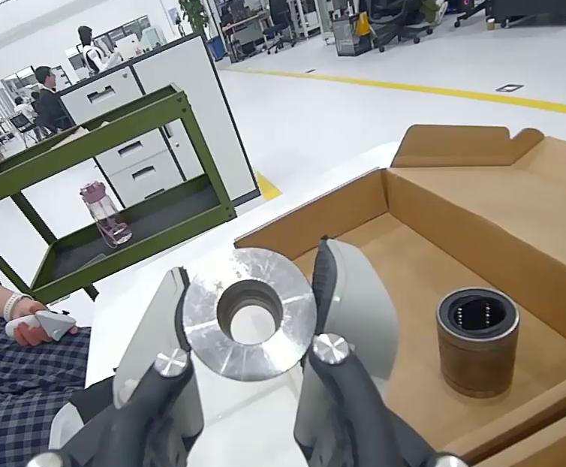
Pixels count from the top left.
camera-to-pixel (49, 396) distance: 0.52m
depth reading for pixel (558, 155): 0.49m
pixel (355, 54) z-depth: 4.36m
